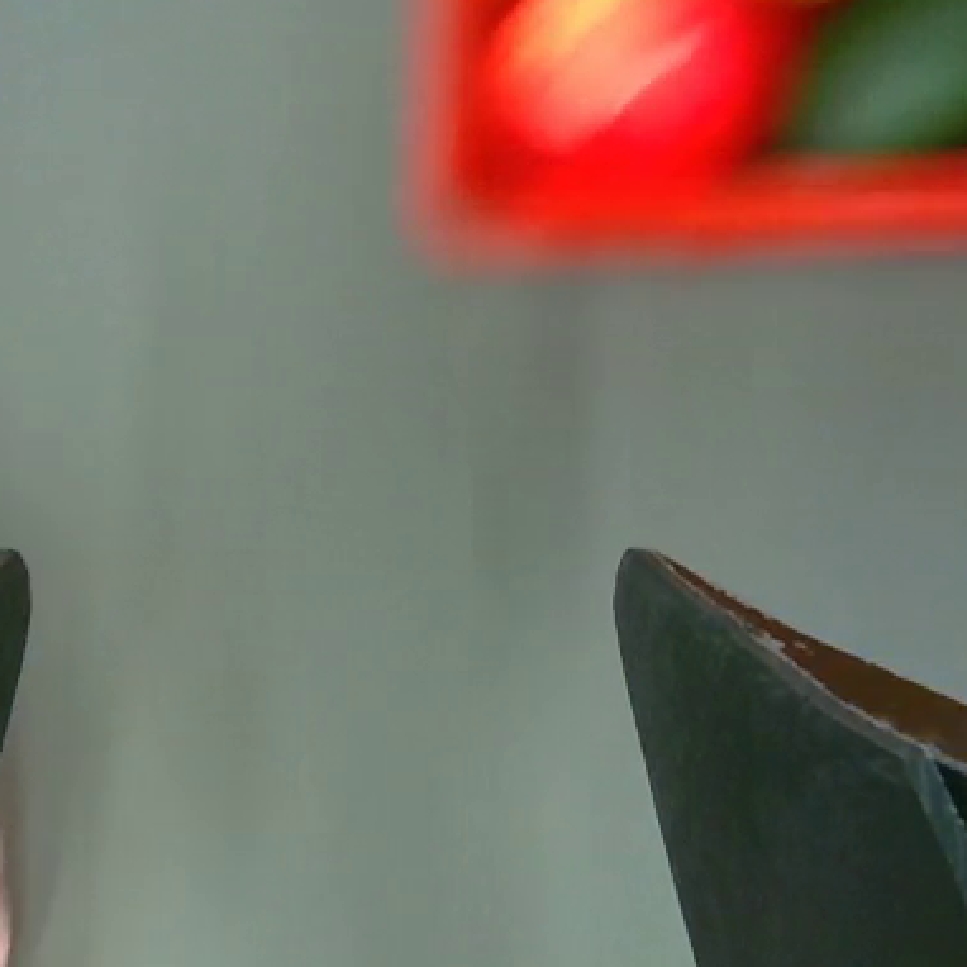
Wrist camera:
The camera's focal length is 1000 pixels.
Aligning the TCP with the fruit at pixel (x=917, y=62) requires a shift to the right.
The gripper's remaining advance to be level with the fruit at pixel (x=917, y=62) is seventeen centimetres.
